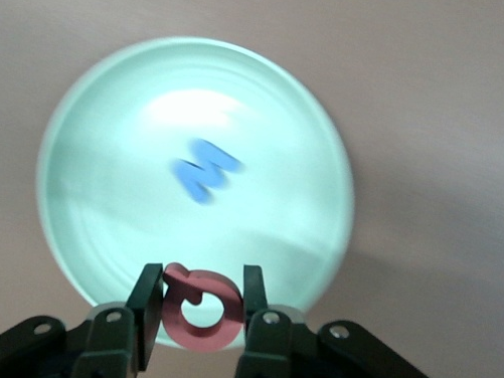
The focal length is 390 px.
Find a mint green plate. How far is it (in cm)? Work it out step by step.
Pixel: (139, 189)
Edges: (37, 167), (350, 176)
Apparent span = sqrt((350 - 37)^2 + (176 - 167)^2) = 313 px
Real span: about 19.9 cm
Distance from the camera = focal length * real span / apparent span = 390 * 19.9 / 313 = 24.8 cm
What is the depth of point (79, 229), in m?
0.272
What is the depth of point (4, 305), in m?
0.301
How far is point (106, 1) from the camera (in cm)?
26.4
